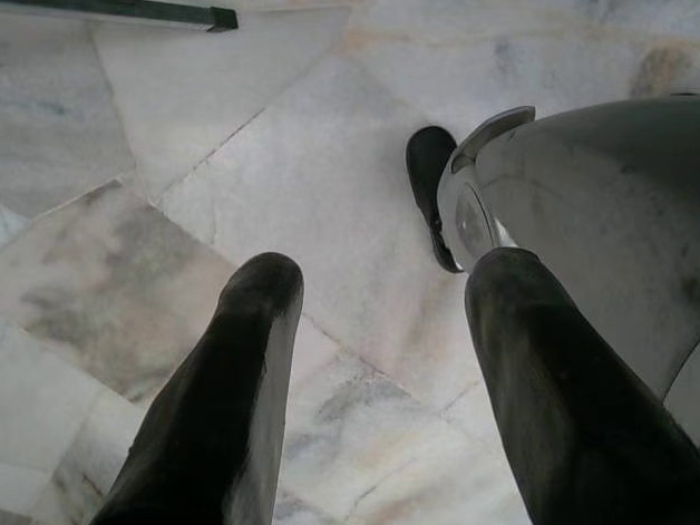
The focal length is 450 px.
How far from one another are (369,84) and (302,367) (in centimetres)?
39.1

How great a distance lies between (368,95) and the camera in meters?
0.54

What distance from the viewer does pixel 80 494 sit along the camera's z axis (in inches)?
28.98

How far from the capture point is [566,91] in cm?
52.5

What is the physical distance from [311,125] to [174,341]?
362mm

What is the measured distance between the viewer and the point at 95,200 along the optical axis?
1.948 feet

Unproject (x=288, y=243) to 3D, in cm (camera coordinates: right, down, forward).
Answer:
(-8.1, -2.5, 59.6)

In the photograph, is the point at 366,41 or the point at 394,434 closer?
the point at 366,41

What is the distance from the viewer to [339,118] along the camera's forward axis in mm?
548

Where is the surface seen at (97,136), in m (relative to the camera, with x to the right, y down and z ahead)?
(-0.322, -0.161, 0.569)

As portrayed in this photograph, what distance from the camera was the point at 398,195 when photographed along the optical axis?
57.1 centimetres

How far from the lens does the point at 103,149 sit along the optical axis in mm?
574

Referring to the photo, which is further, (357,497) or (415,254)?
(357,497)

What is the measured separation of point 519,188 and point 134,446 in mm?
155

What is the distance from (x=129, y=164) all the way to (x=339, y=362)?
387 millimetres

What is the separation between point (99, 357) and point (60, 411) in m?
0.13

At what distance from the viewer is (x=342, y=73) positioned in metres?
0.53

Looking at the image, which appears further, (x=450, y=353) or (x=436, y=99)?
(x=450, y=353)

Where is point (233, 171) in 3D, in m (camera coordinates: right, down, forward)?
(-0.148, -0.117, 0.573)

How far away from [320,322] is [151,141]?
0.32m

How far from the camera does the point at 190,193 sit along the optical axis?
58.4 cm
